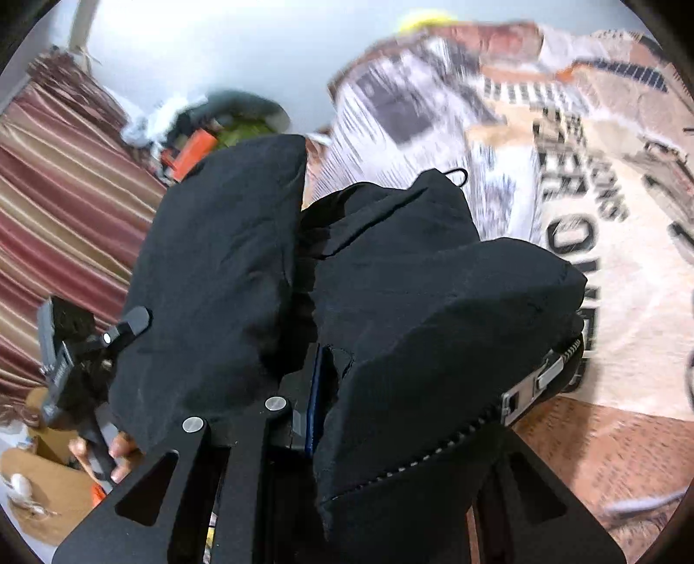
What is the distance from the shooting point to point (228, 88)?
1.056 meters

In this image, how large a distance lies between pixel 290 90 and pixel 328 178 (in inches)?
44.92

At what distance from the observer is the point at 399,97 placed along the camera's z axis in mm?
272

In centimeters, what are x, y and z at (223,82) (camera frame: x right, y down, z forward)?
(-61.5, -109.8, 101.6)

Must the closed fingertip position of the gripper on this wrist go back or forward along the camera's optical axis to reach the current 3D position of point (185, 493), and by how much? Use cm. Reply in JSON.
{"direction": "back", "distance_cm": 8.9}

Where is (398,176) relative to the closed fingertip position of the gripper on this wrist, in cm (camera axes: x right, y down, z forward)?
(6.6, -16.1, 14.6)

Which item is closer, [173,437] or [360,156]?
[173,437]

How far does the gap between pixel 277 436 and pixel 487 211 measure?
0.218m

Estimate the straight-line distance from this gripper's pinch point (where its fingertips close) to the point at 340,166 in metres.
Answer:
0.273

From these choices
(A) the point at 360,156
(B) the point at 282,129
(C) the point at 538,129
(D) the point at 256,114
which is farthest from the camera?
(B) the point at 282,129

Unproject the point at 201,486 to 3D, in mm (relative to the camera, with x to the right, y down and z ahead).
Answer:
(-34, 50, 46)

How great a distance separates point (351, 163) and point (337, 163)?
23mm

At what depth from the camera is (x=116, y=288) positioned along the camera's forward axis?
105.3 centimetres

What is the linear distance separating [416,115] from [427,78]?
0.071 meters

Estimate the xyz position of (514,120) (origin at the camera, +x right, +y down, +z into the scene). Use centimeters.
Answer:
(17.0, -16.2, 17.9)

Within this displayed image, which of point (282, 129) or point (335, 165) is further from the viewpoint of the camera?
point (282, 129)

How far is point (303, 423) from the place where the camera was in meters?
0.072

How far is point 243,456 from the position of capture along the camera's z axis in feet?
0.183

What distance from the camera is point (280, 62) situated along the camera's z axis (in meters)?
0.907

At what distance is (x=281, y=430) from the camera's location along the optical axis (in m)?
0.070

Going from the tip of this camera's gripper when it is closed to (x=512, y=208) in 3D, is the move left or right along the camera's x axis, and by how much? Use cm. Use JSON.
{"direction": "right", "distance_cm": 12.8}

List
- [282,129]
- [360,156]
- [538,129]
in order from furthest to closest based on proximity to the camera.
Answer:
[282,129], [360,156], [538,129]

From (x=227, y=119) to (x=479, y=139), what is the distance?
129.0 centimetres

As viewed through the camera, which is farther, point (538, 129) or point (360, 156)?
point (360, 156)

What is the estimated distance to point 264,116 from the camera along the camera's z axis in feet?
3.917

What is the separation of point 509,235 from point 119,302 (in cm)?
157.6

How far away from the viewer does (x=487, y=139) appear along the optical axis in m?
0.191
